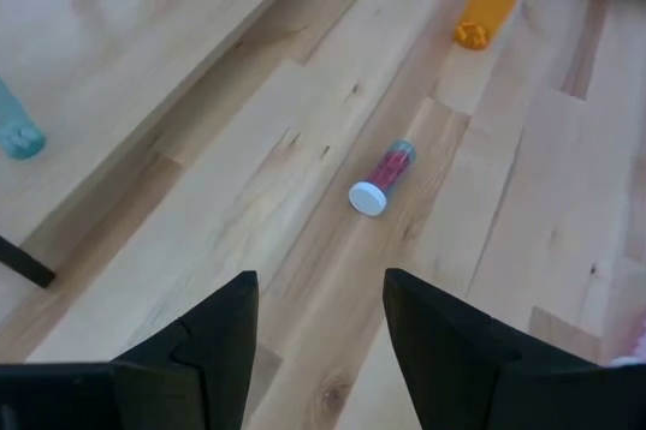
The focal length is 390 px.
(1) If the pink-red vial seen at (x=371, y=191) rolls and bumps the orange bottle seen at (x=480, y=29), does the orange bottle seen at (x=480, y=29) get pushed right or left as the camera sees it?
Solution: right
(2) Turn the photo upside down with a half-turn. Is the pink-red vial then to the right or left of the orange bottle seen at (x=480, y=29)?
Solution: right
